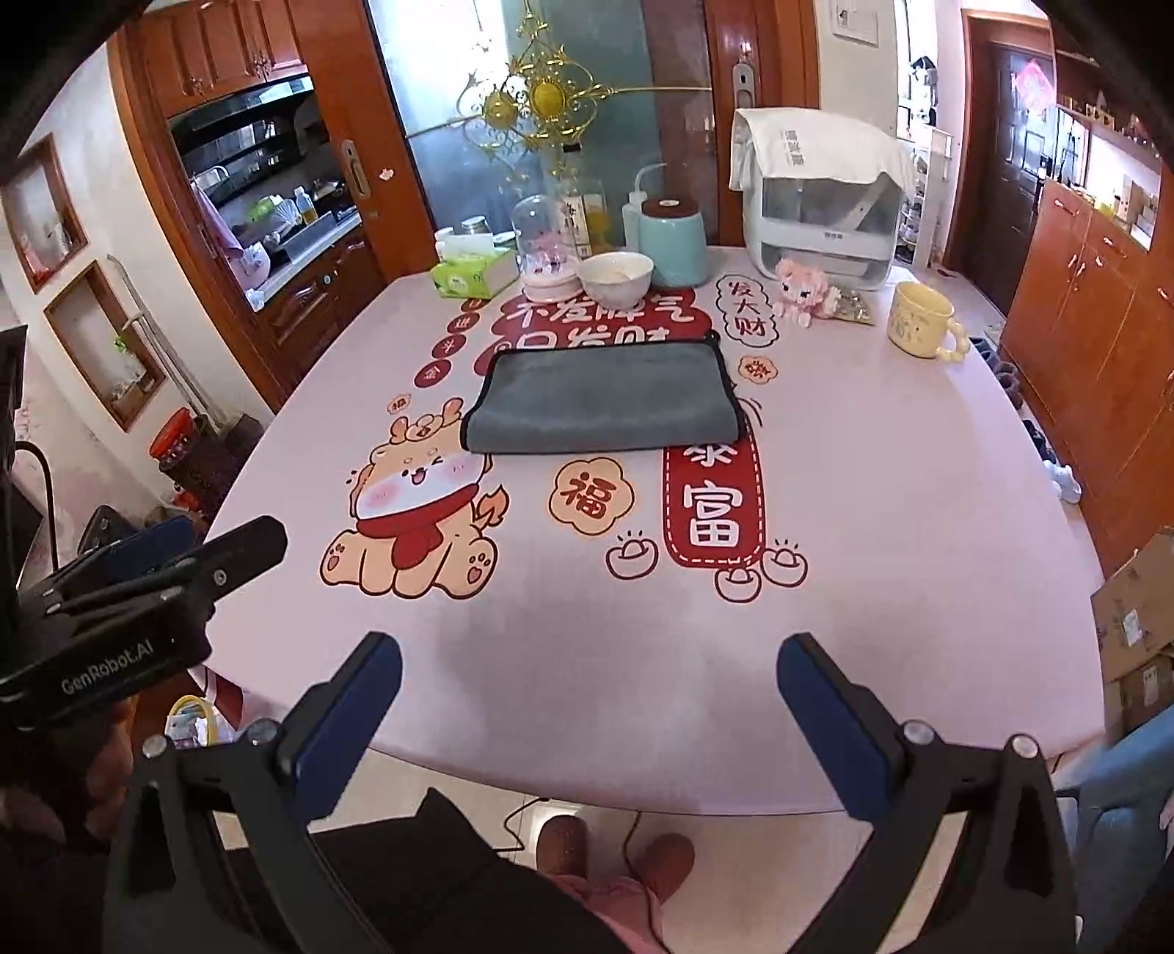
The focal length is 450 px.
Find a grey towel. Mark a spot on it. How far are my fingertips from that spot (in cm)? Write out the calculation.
Where the fingertips would meet: at (592, 626), depth ≈ 12.9 cm
Grey towel: at (650, 395), depth ≈ 47.3 cm
Ahead = object depth - fingertip depth = 47.3 - 12.9 = 34.4 cm
Right of the fingertips ≈ 6.5 cm
Down from the fingertips ≈ -15.3 cm
Distance = sqrt(ahead^2 + right^2 + down^2) = sqrt(34.4^2 + 6.5^2 + (-15.3)^2) = 38.2 cm
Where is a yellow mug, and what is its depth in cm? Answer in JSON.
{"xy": [919, 316], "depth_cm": 43.7}
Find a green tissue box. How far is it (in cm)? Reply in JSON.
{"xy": [470, 276], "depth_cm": 67.4}
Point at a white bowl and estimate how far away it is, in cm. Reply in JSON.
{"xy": [617, 279], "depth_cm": 60.6}
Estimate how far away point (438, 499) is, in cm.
45.0
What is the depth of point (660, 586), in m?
0.359
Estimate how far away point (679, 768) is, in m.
0.273
